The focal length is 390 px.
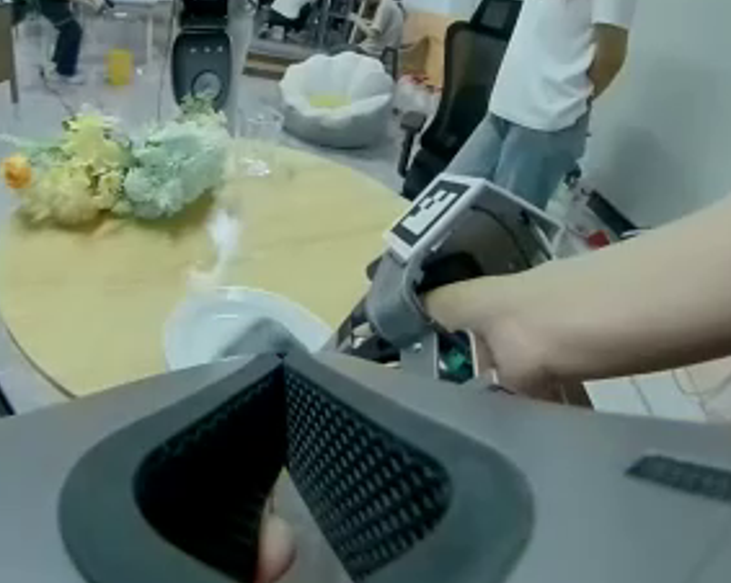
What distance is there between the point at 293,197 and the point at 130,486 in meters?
0.55

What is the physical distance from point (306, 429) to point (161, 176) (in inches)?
15.38

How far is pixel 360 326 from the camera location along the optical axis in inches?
10.26

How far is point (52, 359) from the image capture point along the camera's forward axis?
26.6 cm

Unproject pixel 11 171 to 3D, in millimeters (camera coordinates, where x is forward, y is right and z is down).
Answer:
(304, -383, -106)

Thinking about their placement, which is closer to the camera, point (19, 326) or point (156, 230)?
point (19, 326)

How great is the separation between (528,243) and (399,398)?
176 millimetres

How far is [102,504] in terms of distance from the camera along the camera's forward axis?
0.173 ft

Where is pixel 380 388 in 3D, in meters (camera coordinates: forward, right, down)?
(0.098, 0.004, 0.023)

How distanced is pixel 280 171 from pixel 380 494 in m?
0.61

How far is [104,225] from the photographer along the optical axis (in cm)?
40.0

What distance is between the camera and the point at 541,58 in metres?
0.85

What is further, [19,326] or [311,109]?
[311,109]

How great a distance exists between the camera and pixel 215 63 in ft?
5.11

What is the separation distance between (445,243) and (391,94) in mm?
2486

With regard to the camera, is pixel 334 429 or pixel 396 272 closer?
pixel 334 429

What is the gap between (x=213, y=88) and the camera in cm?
165.5

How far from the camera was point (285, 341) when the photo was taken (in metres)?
0.34

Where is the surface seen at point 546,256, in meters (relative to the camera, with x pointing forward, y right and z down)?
(0.233, 0.107, -0.016)

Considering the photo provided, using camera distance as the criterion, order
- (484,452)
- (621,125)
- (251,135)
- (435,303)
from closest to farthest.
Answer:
(484,452)
(435,303)
(251,135)
(621,125)

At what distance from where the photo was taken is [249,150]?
586 millimetres

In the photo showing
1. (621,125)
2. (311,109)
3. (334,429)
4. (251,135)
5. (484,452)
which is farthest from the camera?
(311,109)

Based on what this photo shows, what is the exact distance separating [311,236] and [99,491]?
1.523 feet
